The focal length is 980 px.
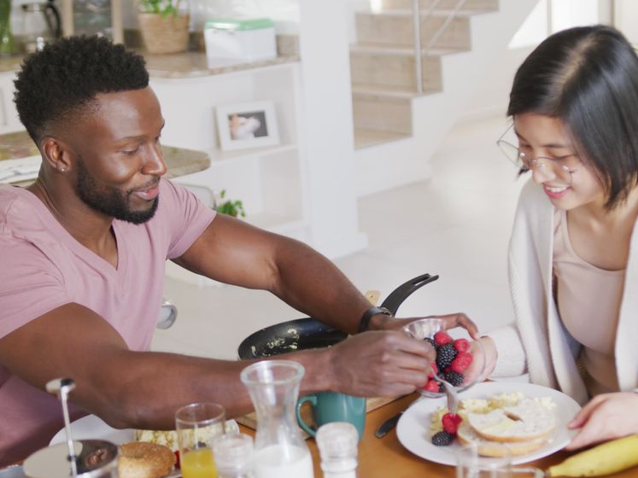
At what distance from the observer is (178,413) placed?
117cm

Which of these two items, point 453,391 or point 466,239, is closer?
point 453,391

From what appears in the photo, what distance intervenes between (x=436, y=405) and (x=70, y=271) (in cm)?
61

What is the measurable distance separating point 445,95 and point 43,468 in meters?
5.45

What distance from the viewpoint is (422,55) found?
638 centimetres

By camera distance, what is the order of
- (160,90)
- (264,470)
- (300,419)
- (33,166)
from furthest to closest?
1. (160,90)
2. (33,166)
3. (300,419)
4. (264,470)

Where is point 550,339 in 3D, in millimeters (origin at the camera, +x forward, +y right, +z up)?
(1680, 399, -173)

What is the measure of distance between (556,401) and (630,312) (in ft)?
0.66

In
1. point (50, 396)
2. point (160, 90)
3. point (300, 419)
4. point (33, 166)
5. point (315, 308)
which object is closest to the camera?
point (300, 419)

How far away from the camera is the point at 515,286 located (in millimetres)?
1715

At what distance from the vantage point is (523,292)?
171 cm

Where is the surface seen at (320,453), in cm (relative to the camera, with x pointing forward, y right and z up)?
(116, 0, -25)

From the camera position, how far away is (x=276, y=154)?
4.74 meters

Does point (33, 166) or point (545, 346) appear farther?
point (33, 166)

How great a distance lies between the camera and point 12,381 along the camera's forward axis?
5.21 ft

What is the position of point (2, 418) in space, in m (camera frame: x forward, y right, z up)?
(1.60, -0.51, -0.29)

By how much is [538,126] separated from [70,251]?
0.77m

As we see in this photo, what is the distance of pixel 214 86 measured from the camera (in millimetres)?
4641

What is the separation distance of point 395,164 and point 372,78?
84 cm

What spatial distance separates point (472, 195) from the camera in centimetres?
576

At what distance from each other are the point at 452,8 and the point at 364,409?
5.75m

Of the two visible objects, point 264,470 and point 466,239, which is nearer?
point 264,470

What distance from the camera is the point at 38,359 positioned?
1406mm
